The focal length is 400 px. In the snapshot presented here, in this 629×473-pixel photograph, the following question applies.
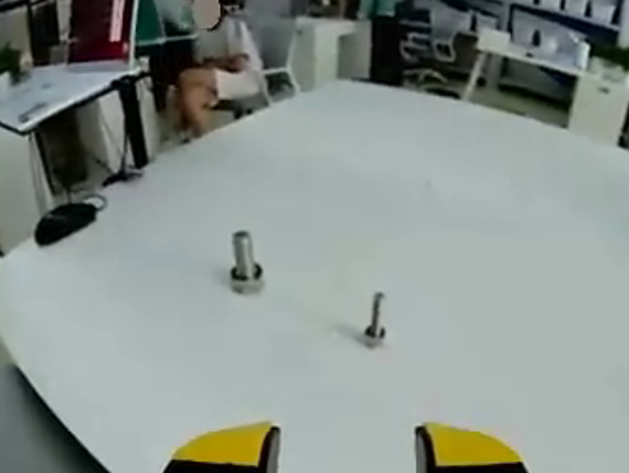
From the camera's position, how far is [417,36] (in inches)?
183.13

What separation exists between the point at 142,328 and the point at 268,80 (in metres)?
2.35

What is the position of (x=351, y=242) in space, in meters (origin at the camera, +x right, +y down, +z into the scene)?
(0.046, 0.007, 0.495)

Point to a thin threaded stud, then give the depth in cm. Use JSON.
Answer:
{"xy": [373, 321], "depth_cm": 34.3}

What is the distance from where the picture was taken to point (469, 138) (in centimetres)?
81.9

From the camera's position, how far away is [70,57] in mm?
783

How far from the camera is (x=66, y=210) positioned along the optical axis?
1.755 ft

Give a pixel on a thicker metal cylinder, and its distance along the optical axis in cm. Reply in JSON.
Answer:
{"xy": [245, 259], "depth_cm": 40.3}

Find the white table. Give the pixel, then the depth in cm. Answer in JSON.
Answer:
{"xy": [488, 213], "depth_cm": 55.3}

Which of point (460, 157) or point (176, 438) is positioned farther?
point (460, 157)

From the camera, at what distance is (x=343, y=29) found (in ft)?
12.12

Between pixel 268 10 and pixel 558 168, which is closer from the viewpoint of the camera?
pixel 558 168

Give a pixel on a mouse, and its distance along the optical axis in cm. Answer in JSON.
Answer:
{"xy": [64, 223], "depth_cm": 51.8}

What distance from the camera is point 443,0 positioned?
4.71 meters

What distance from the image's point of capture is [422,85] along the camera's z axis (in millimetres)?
4279

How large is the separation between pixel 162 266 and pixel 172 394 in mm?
188

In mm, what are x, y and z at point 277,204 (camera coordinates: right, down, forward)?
(-53, -47, 577)

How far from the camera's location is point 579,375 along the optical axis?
309mm

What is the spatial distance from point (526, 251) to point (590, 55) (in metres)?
3.29

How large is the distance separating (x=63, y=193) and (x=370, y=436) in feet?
7.54

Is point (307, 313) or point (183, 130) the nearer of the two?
point (307, 313)
